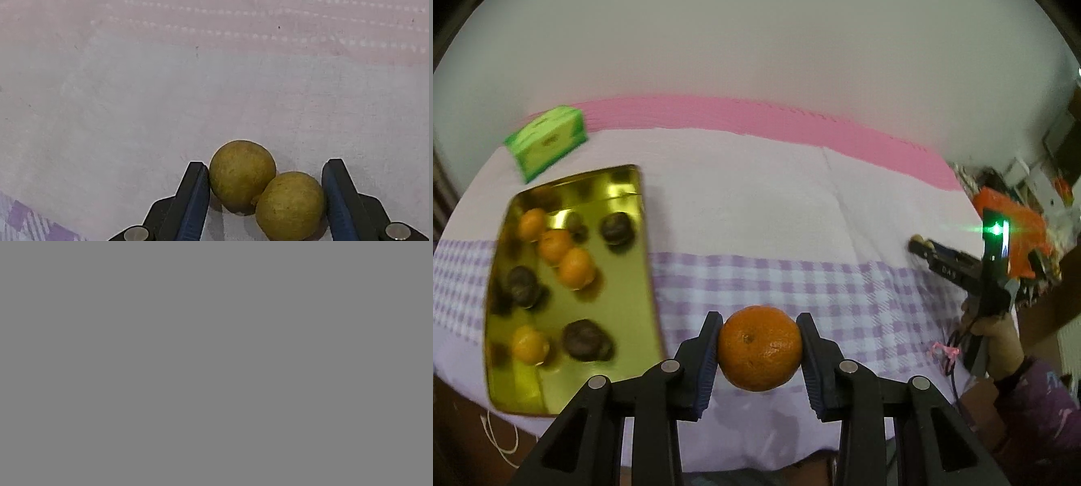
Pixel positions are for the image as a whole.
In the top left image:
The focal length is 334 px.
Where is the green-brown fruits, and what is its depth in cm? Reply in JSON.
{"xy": [289, 206], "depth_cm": 10.0}
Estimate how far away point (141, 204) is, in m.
0.127
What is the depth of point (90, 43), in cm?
20.1
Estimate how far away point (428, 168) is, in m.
0.124
